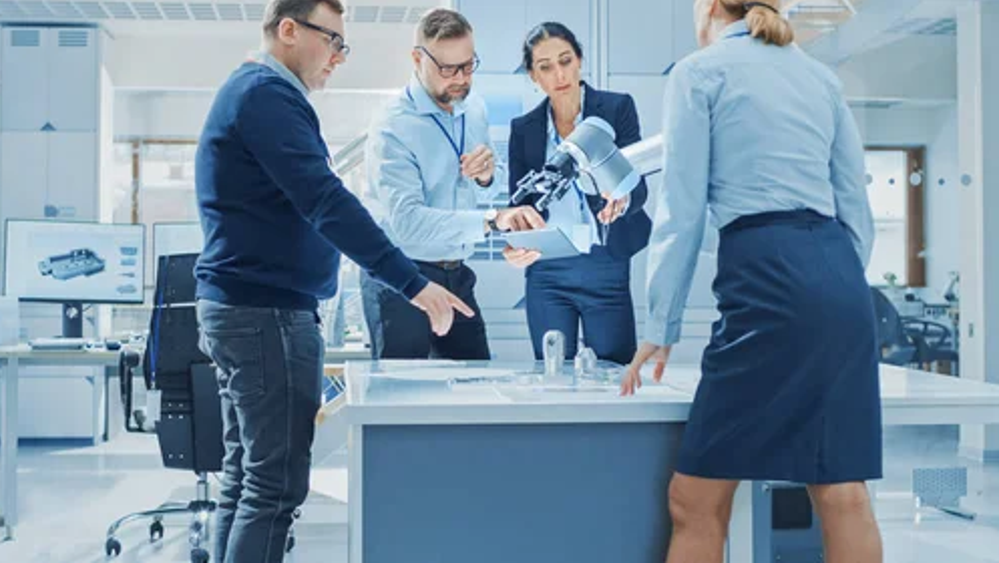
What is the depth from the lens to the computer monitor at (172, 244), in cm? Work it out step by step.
Opposite edges: (155, 222), (155, 280)
Real span across the view: about 26.4 cm
Span in the image = 280 - 222 = 58 px
Focal length: about 1130 px
Depth = focal length * real span / span in the image = 1130 * 26.4 / 58 = 514.3 cm
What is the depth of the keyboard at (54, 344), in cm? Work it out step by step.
Opposite edges: (28, 343), (88, 343)
Real span across the view: about 24.6 cm
Span in the image = 88 - 28 = 60 px
Depth = focal length * real span / span in the image = 1130 * 24.6 / 60 = 463.3 cm
